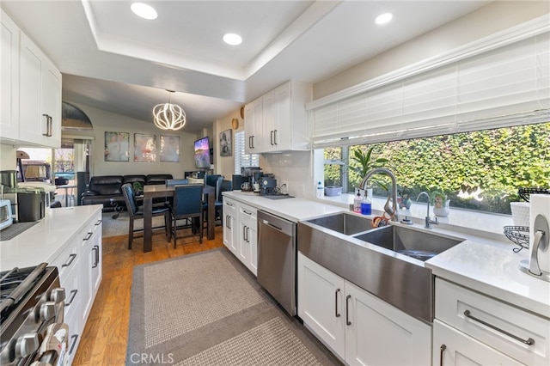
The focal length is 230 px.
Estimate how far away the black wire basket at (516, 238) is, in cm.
110.3
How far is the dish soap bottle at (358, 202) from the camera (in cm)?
197.9
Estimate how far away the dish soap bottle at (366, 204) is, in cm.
192.2
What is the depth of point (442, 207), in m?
1.61
